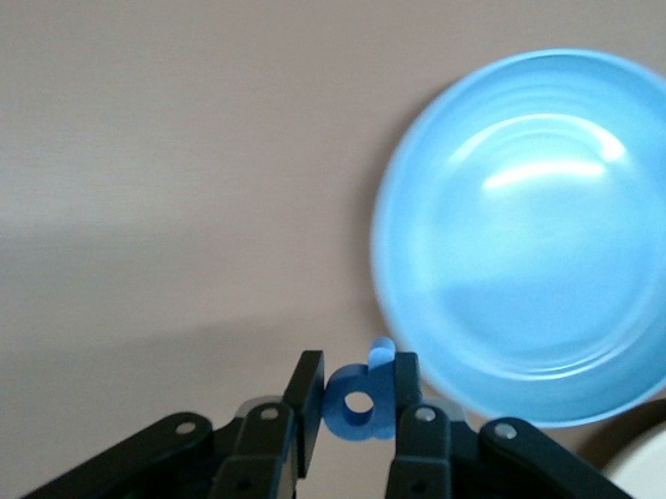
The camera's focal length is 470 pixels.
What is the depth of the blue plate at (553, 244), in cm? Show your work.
True size ≈ 19.6 cm
Edge pixels: (554, 50), (554, 426)
Apparent size = 426 - 50 = 376 px
Distance = focal length × true size / apparent size = 470 × 19.6 / 376 = 24.5 cm
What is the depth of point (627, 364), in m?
0.255
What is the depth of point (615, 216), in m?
0.263
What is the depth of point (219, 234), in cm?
24.6
